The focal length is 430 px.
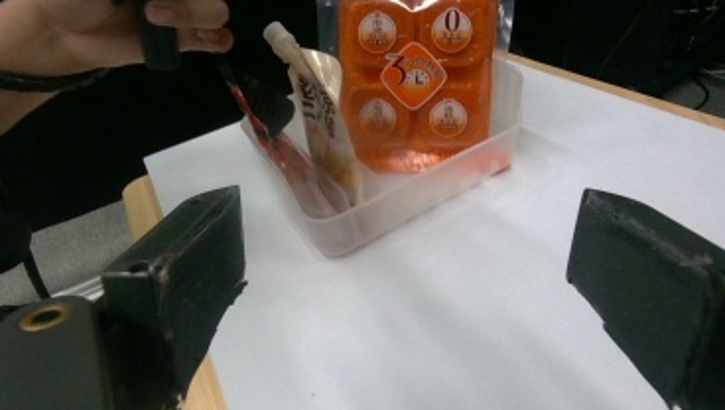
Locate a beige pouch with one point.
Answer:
(322, 113)

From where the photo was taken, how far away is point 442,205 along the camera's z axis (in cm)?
39.2

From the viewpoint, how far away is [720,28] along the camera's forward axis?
1.583 meters

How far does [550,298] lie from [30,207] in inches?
63.06

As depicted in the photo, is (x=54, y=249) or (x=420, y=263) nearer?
(x=420, y=263)

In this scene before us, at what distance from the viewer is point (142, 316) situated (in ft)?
0.189

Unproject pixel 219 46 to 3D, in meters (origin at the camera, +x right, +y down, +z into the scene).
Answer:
(-0.104, -0.116, 0.308)

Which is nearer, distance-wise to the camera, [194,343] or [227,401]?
[194,343]

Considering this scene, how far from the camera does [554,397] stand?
25.0 centimetres

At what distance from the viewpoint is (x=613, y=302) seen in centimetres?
7.9

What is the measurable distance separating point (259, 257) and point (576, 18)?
1507mm

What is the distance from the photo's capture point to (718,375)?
0.062 m

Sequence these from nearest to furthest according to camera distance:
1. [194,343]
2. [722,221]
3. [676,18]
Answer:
[194,343] < [722,221] < [676,18]

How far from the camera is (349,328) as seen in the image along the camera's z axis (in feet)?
1.017

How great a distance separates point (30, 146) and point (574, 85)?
1.473m

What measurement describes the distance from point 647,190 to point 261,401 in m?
0.350

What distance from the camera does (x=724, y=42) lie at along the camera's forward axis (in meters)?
1.646

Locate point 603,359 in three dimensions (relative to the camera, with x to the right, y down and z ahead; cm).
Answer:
(14.7, 9.4, 26.1)
